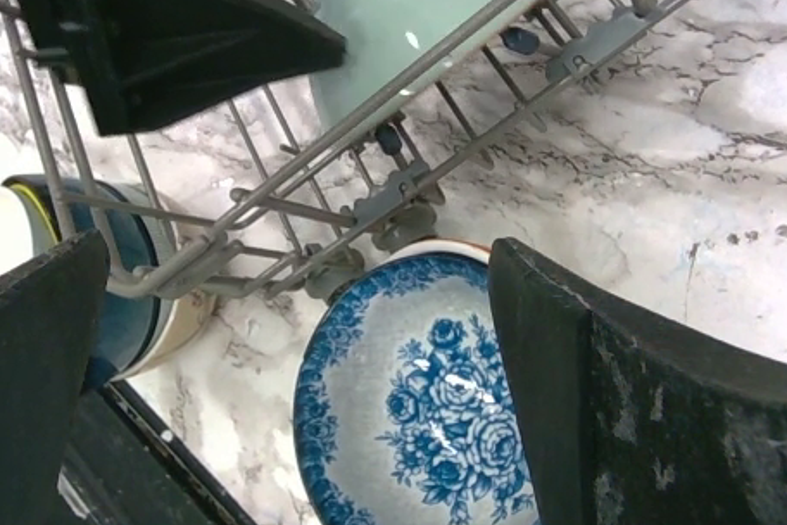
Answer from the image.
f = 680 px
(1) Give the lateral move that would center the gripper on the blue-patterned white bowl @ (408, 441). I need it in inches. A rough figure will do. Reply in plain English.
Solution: About 2 inches right.
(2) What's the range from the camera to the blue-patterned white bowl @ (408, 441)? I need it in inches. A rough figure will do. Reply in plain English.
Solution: Maybe 12 inches.
